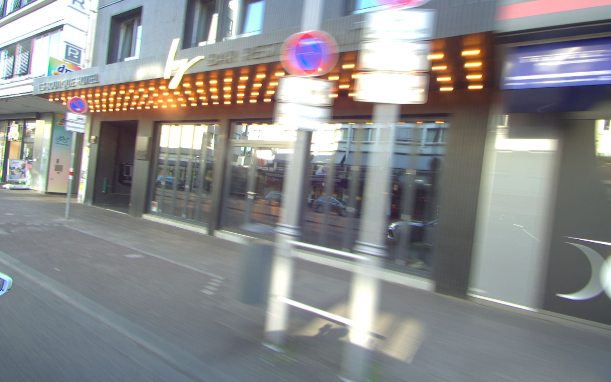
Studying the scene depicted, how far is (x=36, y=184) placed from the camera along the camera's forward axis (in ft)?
45.4

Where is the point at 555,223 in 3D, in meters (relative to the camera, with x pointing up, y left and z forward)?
(-0.34, -3.68, 4.65)

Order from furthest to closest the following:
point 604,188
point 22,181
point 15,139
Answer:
point 15,139, point 22,181, point 604,188

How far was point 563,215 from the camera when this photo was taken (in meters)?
4.63

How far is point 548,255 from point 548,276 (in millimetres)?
298

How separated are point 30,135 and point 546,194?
70.1 feet

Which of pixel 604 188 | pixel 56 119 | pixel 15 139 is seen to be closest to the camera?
pixel 604 188

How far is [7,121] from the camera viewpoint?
16.1 meters

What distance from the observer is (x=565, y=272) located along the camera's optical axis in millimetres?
4539

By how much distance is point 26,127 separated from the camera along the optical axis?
592 inches

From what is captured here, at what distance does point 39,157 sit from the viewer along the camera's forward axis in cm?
1379

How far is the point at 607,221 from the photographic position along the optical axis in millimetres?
4341

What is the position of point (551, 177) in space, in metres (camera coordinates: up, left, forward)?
(0.32, -3.66, 4.68)

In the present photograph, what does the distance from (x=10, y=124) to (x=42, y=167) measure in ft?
15.0

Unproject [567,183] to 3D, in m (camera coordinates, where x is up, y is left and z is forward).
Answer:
(0.22, -3.82, 4.60)

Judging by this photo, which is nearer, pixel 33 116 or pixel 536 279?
pixel 536 279

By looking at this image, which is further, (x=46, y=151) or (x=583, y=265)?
(x=46, y=151)

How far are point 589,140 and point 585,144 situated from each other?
7 cm

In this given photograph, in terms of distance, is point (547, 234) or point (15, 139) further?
point (15, 139)

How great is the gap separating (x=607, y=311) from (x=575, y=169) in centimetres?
192

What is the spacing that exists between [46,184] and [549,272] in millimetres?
17858

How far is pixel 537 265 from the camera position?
4.74 metres

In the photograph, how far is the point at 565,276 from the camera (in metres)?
4.57
